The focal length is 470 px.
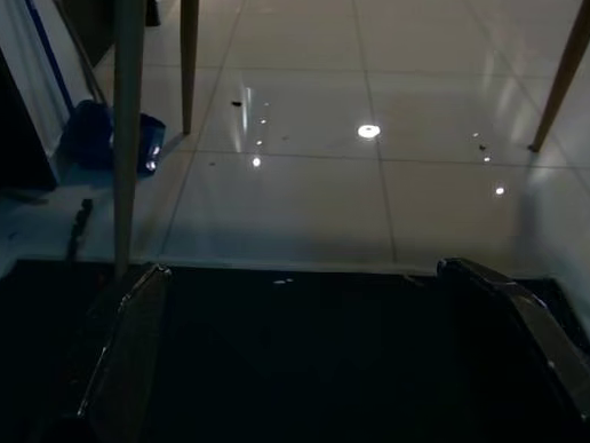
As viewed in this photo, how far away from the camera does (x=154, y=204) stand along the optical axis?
1185mm

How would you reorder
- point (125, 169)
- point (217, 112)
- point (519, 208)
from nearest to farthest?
1. point (125, 169)
2. point (519, 208)
3. point (217, 112)

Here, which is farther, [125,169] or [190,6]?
[190,6]

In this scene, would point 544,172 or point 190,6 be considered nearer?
point 190,6

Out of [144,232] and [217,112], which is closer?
[144,232]

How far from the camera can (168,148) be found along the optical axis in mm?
1356

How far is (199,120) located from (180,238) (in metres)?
0.502

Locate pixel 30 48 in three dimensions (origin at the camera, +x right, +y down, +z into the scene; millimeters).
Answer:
(-613, -400, 1059)

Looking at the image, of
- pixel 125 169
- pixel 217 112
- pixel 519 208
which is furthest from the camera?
pixel 217 112

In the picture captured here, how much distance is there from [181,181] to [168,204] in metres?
0.092

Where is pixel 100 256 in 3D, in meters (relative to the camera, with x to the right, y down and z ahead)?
(-0.443, 0.082, 1.055)

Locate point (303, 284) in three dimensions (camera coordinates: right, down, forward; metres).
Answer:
(0.019, 0.136, 1.019)

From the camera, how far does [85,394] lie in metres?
0.071

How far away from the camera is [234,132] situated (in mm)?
1420

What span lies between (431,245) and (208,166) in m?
0.622

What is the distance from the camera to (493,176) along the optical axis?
4.294 feet

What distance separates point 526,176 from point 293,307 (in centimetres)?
77.9

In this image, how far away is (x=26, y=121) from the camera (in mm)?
1072

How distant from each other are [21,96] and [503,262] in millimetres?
1156

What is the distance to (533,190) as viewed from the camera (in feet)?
4.178

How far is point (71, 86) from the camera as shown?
124.2 centimetres

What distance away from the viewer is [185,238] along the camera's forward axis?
43.55 inches

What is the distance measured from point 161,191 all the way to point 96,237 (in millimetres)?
208
